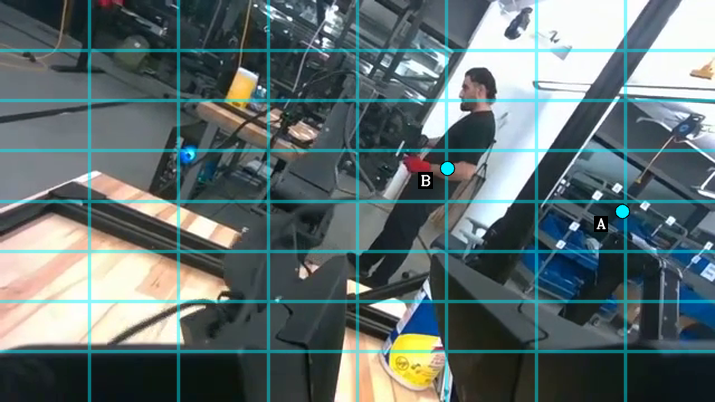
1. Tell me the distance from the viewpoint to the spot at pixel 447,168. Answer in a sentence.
From the lens, the spot at pixel 447,168 is about 2.28 m away.
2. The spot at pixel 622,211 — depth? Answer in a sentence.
The distance from the camera to the spot at pixel 622,211 is 4.89 m.
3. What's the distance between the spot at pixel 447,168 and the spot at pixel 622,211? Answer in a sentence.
Going straight from the spot at pixel 447,168 to the spot at pixel 622,211 covers 4.02 m.
